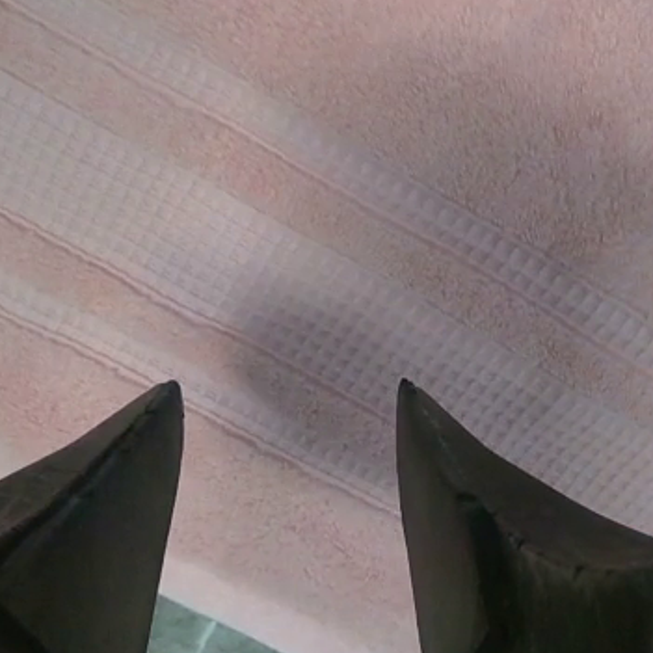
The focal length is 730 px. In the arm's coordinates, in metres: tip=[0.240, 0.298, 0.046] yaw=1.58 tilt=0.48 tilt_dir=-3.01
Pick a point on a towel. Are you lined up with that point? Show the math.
Towel: at (283, 140)
Going straight down, the gripper lands at: (301, 335)
Error right in the picture: about -0.003 m
Error up in the picture: about 0.048 m
Picture right, in the arm's axes = (cos(yaw), sin(yaw)) = (cos(1.58), sin(1.58)) = (-0.009, 1.000)
Picture up, in the arm's axes = (-sin(yaw), cos(yaw)) = (-1.000, -0.009)
Move = error right * picture right + error up * picture up = -0.003 * (-0.009, 1.000) + 0.048 * (-1.000, -0.009) = (-0.048, -0.003) m
New position = tip + move = (0.240, 0.298) + (-0.048, -0.003) = (0.192, 0.295) m
Length of the move = sqrt((-0.048)^2 + (-0.003)^2) = 0.048 m
Lined up (within 0.02 m)? 0.048 >= 0.02, so no
